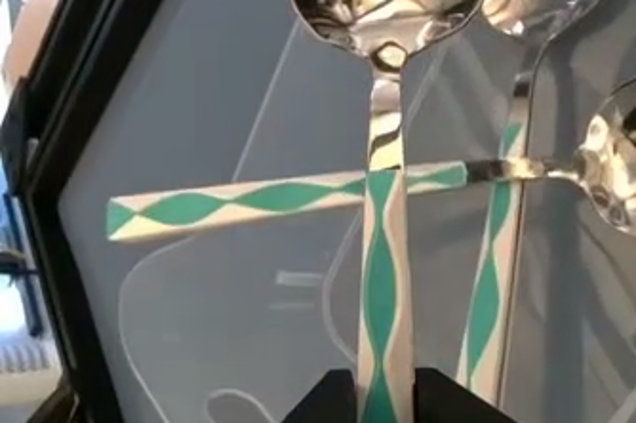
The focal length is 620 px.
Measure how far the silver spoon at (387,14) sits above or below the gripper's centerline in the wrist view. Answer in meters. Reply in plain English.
In the eye-in-hand camera, the up/down gap between the gripper's aim and the silver spoon at (387,14) is 0.064 m up.

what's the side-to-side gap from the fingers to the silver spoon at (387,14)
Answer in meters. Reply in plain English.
In the left-right direction, the silver spoon at (387,14) is displaced from the claw by 0.003 m right.

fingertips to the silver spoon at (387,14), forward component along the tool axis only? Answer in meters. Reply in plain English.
Along where the gripper points, the separation between its tips and the silver spoon at (387,14) is 0.035 m.

